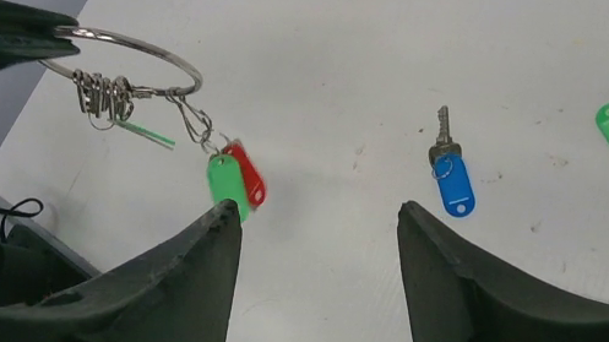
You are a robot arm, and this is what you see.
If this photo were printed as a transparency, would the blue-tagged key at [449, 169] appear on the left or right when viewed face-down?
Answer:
left
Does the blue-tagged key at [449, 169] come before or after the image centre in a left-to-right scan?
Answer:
after
